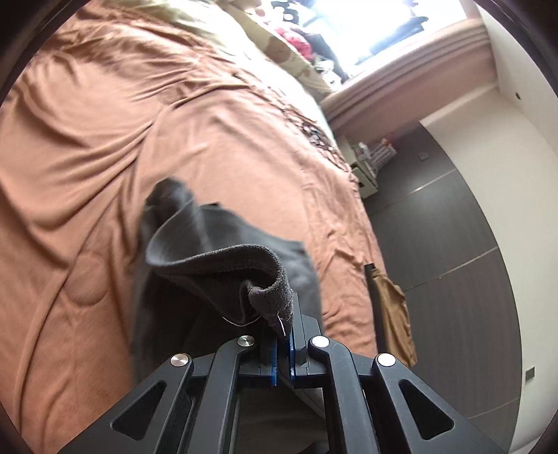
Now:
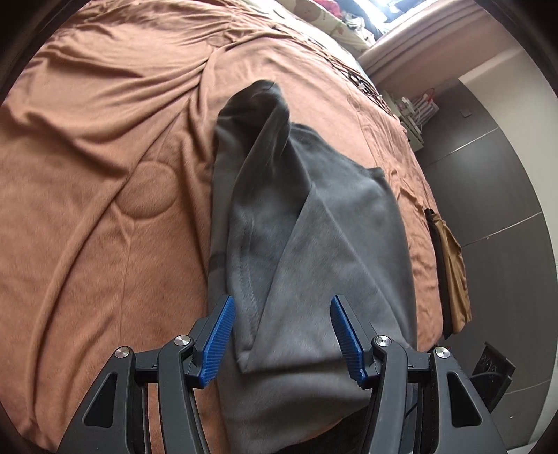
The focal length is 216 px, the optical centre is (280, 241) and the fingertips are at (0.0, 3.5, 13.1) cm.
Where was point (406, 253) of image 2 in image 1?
[327, 321]
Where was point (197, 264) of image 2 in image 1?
[125, 346]
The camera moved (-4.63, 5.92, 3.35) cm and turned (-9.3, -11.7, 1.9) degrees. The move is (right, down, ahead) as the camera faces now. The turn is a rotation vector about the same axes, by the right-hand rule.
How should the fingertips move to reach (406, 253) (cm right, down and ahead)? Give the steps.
In image 1: (327, 321)
Lens distortion: too large to triangulate
Depth ≈ 28.4 cm
Right of the camera ≈ 18.9 cm
Down from the camera ≈ 1.6 cm
From the fingertips = (right, down, depth) - fingertips = (18.9, 1.6, 28.4) - (0.0, 3.5, 13.1) = (18.9, -1.9, 15.3) cm
Would the fingertips close on that exact spot? no
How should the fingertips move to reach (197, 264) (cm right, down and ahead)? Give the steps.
In image 1: (125, 346)
Lens distortion: too large to triangulate
Depth ≈ 15.6 cm
Right of the camera ≈ -6.3 cm
Down from the camera ≈ 1.7 cm
From the fingertips = (right, down, depth) - fingertips = (-6.3, 1.7, 15.6) - (0.0, 3.5, 13.1) = (-6.3, -1.8, 2.5) cm
Would the fingertips close on that exact spot? no
